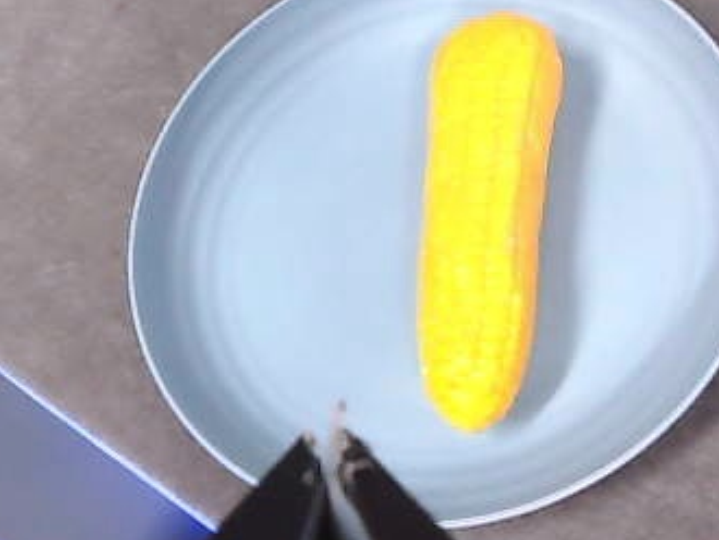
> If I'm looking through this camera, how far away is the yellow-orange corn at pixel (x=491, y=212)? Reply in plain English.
About 289 mm from the camera.
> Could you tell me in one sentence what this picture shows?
A yellow ear of corn lies on a light-blue plate on a brownish-grey surface, with the dark tips of a gripper at the bottom edge and a blue area in the lower left corner.
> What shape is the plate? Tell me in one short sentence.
The plate is round with a raised rim.
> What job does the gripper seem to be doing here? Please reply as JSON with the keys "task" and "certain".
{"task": "possibly picking up the corn from the plate, or having just placed it there", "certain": false}
